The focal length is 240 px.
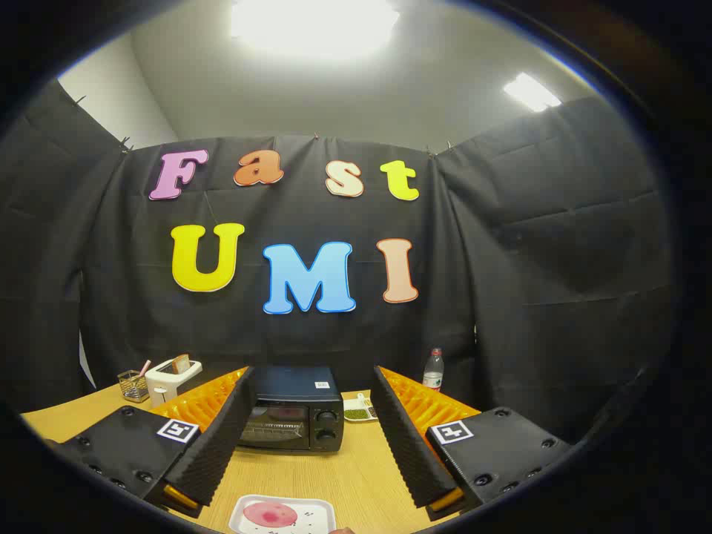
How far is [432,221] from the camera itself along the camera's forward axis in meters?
1.181

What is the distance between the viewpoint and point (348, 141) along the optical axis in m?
1.252

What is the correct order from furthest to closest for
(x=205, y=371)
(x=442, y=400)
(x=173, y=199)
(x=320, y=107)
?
(x=320, y=107)
(x=173, y=199)
(x=205, y=371)
(x=442, y=400)

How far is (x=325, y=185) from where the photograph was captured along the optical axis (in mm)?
1098

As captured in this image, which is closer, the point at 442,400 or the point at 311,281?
the point at 442,400

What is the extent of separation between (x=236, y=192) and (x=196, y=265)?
427 mm

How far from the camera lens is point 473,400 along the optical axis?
2.644ft

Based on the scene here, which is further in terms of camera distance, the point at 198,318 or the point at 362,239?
the point at 362,239

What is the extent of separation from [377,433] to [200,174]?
4.526ft

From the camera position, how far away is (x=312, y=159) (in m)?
1.135

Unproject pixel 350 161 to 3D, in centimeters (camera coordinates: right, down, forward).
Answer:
(-1.2, -65.1, 119.7)

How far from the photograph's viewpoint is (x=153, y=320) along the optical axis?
690 mm

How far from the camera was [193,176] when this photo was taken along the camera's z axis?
92.7cm

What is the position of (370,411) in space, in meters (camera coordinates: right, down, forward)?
(0.057, 0.464, 0.575)

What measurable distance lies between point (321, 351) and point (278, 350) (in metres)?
0.162

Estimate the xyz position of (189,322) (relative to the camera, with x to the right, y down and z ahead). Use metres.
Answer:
(-0.623, 0.239, 0.742)

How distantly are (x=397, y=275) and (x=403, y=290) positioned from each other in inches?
3.02

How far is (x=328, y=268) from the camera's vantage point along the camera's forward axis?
96.1 cm

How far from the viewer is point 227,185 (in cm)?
96.2

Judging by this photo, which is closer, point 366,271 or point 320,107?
point 366,271

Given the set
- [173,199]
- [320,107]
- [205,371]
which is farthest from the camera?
[320,107]

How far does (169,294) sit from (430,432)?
101.6cm

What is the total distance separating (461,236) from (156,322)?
141.6 centimetres
